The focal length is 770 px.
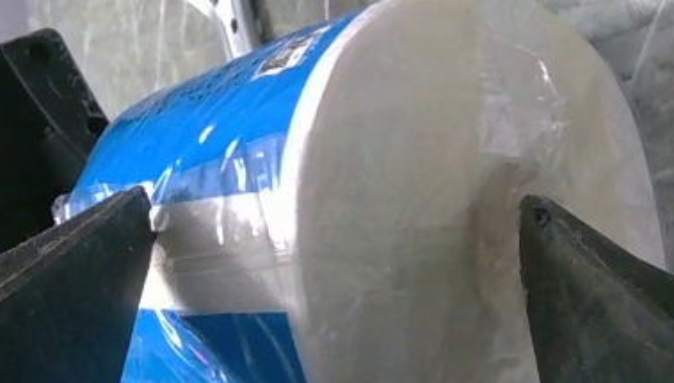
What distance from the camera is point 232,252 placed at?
0.132 meters

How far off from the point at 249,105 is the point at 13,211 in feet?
0.475

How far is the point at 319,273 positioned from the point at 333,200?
0.011 meters

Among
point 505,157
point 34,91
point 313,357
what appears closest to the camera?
point 313,357

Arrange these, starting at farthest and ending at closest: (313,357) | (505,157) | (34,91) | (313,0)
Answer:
(313,0) > (34,91) > (505,157) > (313,357)

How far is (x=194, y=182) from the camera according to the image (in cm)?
14.3

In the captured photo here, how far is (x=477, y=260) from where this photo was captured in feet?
0.451

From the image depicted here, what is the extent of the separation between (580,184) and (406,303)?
48mm

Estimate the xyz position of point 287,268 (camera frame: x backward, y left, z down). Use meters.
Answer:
(-0.120, 0.008, 0.011)

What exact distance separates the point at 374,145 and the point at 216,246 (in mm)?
33

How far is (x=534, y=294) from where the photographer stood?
0.445 feet

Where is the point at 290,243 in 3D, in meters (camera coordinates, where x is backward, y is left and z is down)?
(-0.119, 0.007, 0.008)

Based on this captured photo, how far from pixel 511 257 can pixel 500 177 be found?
1.5 centimetres

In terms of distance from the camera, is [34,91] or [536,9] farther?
[34,91]

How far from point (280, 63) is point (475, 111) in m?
0.037

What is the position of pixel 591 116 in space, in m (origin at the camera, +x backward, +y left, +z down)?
(-0.155, -0.052, -0.015)

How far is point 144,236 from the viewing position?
14.7 centimetres

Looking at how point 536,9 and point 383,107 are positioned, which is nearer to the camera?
point 383,107

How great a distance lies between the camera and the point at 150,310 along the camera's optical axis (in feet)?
0.518

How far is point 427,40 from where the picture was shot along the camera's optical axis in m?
0.135

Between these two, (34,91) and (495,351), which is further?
(34,91)

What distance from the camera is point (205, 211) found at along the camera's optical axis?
13.8cm

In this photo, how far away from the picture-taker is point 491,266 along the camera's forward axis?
0.456ft
